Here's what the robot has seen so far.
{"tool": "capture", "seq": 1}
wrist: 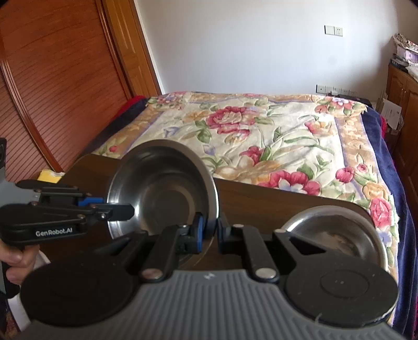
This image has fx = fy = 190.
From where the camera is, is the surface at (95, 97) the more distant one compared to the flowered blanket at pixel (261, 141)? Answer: Yes.
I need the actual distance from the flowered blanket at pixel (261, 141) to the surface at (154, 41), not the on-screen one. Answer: It's about 6.3ft.
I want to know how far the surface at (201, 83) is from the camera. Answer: The camera is 6.7ft from the surface at (201, 83).
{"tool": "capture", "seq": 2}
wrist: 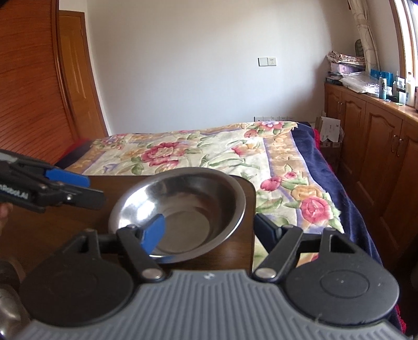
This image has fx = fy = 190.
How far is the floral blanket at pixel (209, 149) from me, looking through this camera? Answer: It's roughly 3.3ft from the lens.
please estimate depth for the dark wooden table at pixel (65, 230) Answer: Estimated at 0.7ft.
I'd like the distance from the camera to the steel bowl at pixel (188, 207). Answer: Roughly 0.6ft.
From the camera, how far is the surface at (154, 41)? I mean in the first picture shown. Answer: Estimated at 6.0ft.
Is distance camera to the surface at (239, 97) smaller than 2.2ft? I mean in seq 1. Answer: No.
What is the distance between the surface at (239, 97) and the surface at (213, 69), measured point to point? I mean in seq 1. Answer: That's roughly 3.1ft.
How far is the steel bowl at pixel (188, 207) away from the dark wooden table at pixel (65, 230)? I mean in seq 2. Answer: Looks like 0.6ft.
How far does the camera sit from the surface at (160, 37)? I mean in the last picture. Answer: The depth is 5.2ft.
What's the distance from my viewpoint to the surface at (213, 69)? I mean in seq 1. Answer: 6.1ft, roughly.
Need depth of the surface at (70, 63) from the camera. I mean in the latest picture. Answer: Roughly 4.8ft.
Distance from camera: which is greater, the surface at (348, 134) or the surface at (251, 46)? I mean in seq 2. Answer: It's the surface at (251, 46).
